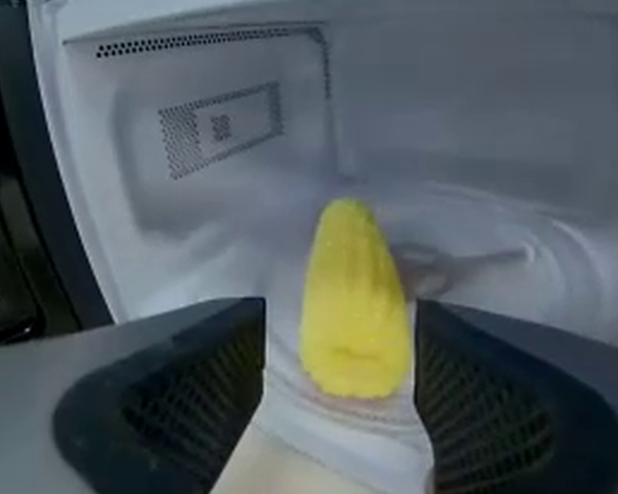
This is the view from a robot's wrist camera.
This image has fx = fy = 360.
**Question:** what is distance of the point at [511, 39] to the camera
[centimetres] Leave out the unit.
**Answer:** 23.2

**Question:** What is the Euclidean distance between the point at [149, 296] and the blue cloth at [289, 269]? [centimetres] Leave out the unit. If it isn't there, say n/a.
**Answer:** n/a

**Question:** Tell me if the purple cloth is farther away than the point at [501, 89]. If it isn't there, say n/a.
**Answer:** n/a

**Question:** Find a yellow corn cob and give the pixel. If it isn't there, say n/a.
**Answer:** [358, 300]

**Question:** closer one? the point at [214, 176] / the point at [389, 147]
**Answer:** point at [214, 176]

